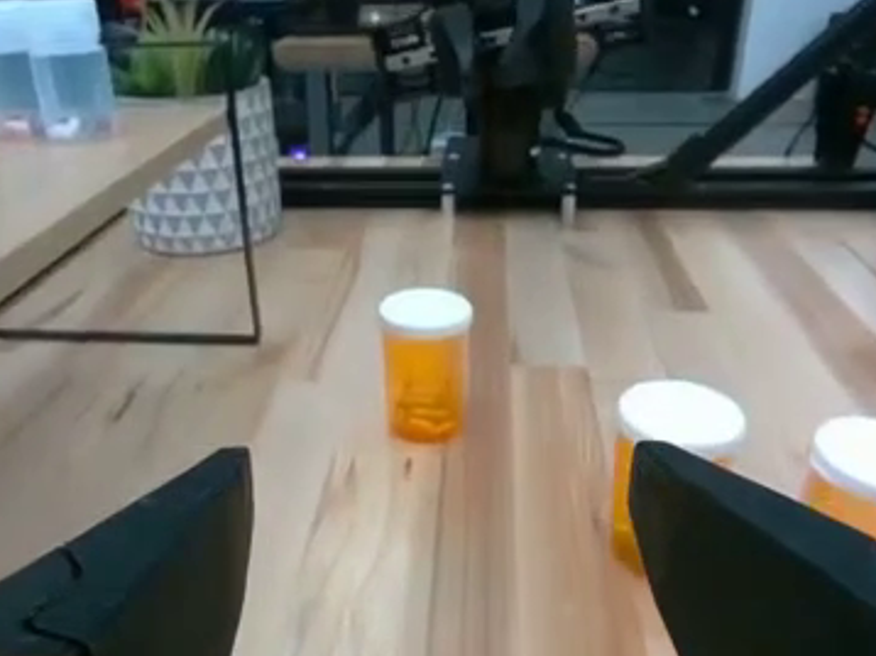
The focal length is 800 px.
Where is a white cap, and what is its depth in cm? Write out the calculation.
Position in the image: (679, 412)
Edges: (618, 401), (744, 431)
Size in the image = sqrt((744 - 618)^2 + (431 - 401)^2) = 130 px
Physical size ≈ 4.5 cm
Depth = focal length * physical size / size in the image = 800 * 4.5 / 130 = 27.7 cm
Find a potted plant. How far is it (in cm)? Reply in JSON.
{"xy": [189, 62], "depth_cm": 60.1}
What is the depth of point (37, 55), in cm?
35.6
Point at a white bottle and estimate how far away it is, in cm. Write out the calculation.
Position in the image: (69, 55)
Edges: (35, 72), (105, 61)
Size in the image = sqrt((105 - 35)^2 + (72 - 61)^2) = 71 px
Physical size ≈ 3.2 cm
Depth = focal length * physical size / size in the image = 800 * 3.2 / 71 = 36.1 cm
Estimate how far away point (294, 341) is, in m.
0.505
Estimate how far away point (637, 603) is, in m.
0.298
